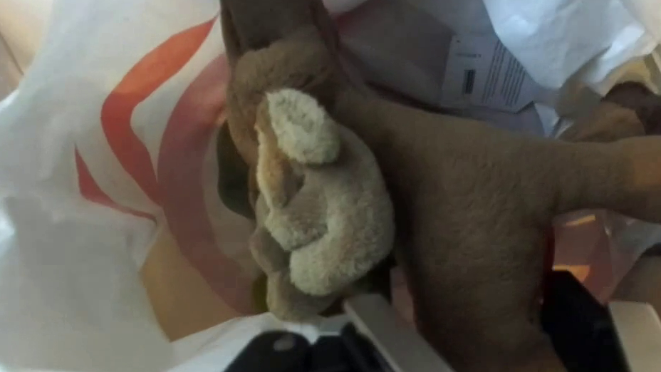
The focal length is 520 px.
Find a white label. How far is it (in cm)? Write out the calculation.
Location: (488, 81)
Edges: (446, 69), (527, 75)
Apparent span = sqrt((527 - 446)^2 + (75 - 69)^2) = 81 px
True span ≈ 3.6 cm
Distance from the camera = focal length * true span / apparent span = 520 * 3.6 / 81 = 23.1 cm
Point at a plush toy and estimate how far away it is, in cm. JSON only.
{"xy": [481, 181], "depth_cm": 13.5}
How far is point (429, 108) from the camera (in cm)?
24.7
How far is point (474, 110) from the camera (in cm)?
24.7
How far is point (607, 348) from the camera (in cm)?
12.8
